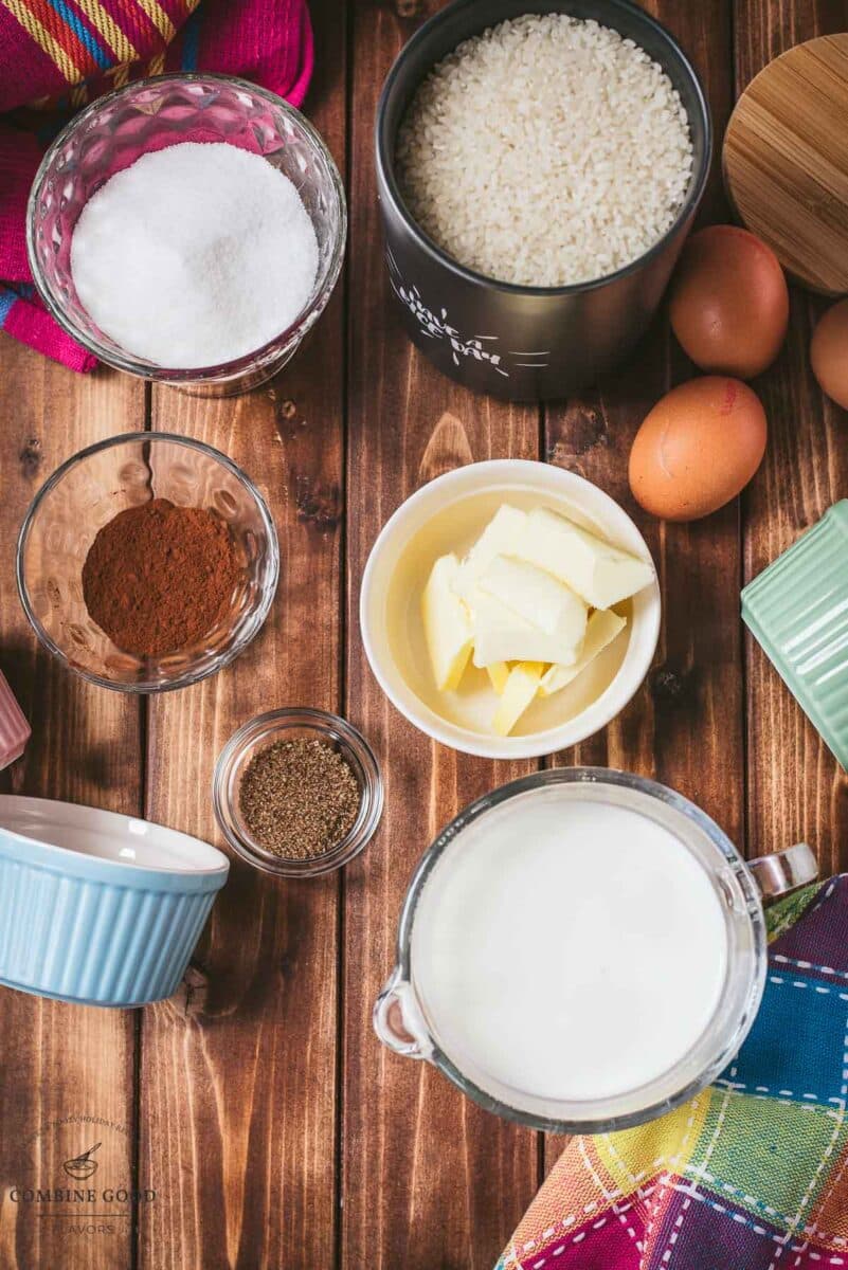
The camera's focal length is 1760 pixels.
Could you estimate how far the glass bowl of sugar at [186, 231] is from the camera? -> 59.8 cm.
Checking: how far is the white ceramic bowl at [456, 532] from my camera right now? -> Roughly 62.7 cm from the viewpoint.
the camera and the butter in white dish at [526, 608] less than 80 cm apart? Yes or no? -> Yes
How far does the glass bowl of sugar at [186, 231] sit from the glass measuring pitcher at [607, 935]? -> About 27.4 cm, straight-line.
